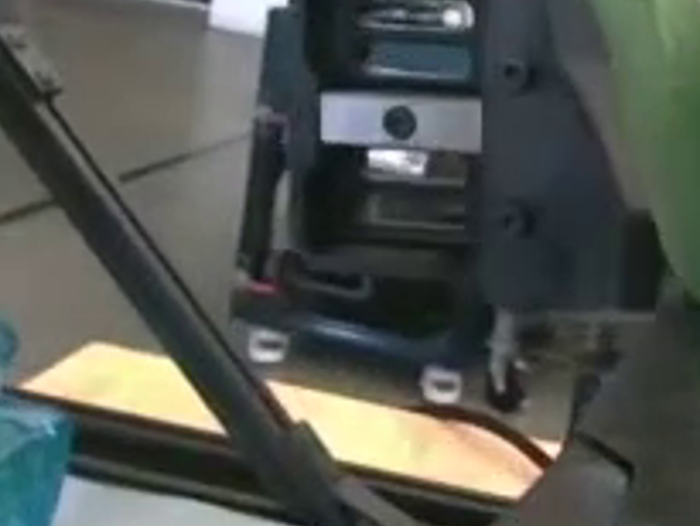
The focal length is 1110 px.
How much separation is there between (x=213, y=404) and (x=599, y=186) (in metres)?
0.391

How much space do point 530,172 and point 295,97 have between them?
51mm

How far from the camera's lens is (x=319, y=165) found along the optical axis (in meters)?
0.208

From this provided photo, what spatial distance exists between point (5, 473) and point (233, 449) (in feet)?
0.565

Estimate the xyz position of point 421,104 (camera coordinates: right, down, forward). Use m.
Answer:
(0.013, -0.028, 0.198)

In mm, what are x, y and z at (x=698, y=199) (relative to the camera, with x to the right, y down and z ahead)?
(31, -6, 96)

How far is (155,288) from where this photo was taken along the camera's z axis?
0.537m

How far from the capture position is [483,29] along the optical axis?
0.640 ft

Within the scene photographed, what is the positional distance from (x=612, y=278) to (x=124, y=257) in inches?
15.30

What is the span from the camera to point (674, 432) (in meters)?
0.075

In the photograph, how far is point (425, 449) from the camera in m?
0.647

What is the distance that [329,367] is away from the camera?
2837 millimetres

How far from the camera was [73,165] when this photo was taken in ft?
1.755

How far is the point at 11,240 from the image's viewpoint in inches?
132.97

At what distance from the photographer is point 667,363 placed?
0.086m

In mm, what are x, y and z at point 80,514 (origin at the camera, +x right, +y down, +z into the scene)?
(-114, 110, 547)
